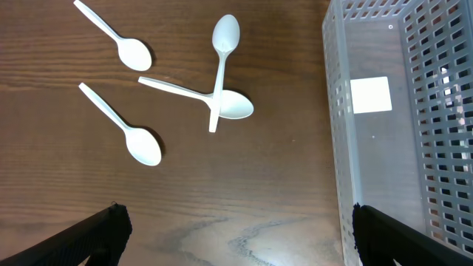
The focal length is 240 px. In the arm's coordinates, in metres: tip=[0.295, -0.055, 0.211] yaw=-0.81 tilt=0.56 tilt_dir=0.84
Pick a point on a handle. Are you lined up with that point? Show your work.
Handle: at (97, 100)
Spot straight below the gripper: (245, 176)
Offset right in the picture ≈ -0.209 m
Offset up in the picture ≈ 0.102 m
Picture right, in the arm's axes = (cos(yaw), sin(yaw)) = (cos(-0.81), sin(-0.81)) = (0.689, -0.724)
Picture up, in the arm's axes = (-sin(yaw), cos(yaw)) = (0.724, 0.689)
Move = offset right · picture right + offset up · picture up = -0.209 · (0.689, -0.724) + 0.102 · (0.724, 0.689) = (-0.070, 0.222) m
New position = tip + move = (0.295, -0.055) + (-0.070, 0.222) = (0.225, 0.167) m
Distance to move = √((-0.070)² + 0.222²) = 0.233 m
Lined up (within 0.02 m)? 0.233 ≥ 0.02, so no
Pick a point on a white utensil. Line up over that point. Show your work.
White utensil: at (142, 143)
Spot straight below the gripper: (245, 176)
Offset right in the picture ≈ -0.138 m
Offset up in the picture ≈ 0.042 m
Picture right, in the arm's axes = (cos(yaw), sin(yaw)) = (cos(-0.81), sin(-0.81)) = (0.689, -0.724)
Picture up, in the arm's axes = (-sin(yaw), cos(yaw)) = (0.724, 0.689)
Move = offset right · picture right + offset up · picture up = -0.138 · (0.689, -0.724) + 0.042 · (0.724, 0.689) = (-0.065, 0.129) m
New position = tip + move = (0.295, -0.055) + (-0.065, 0.129) = (0.230, 0.074) m
Distance to move = √((-0.065)² + 0.129²) = 0.144 m
Lined up before the move (within 0.02 m)? 0.144 ≥ 0.02, so no
